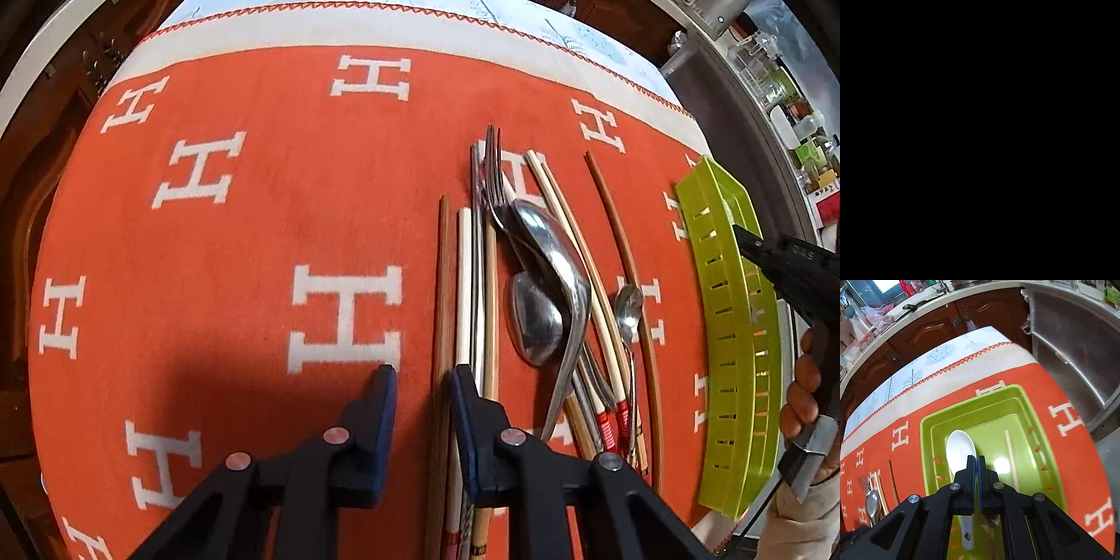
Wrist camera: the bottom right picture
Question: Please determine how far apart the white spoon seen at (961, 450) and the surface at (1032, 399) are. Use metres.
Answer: 0.112

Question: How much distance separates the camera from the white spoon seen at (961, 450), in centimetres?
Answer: 14.6

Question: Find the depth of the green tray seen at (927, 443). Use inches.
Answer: 5.7

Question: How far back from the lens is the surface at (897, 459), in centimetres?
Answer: 17.9

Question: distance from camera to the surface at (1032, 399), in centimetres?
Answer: 16.5

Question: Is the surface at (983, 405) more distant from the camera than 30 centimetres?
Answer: no

